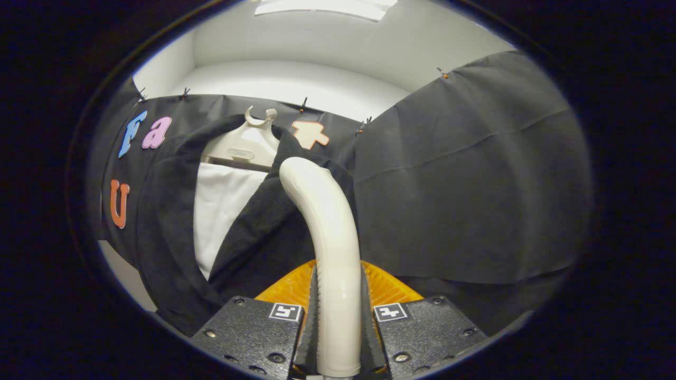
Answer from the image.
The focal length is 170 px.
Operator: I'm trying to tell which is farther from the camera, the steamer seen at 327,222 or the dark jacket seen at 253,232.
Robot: The dark jacket.
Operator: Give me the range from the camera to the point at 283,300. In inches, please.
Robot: 2.9 in.
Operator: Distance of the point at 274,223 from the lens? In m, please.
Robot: 0.203 m.
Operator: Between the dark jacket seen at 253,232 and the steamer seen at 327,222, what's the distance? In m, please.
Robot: 0.124 m.
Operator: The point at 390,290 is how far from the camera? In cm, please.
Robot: 8.7 cm.
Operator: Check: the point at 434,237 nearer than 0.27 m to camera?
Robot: No.
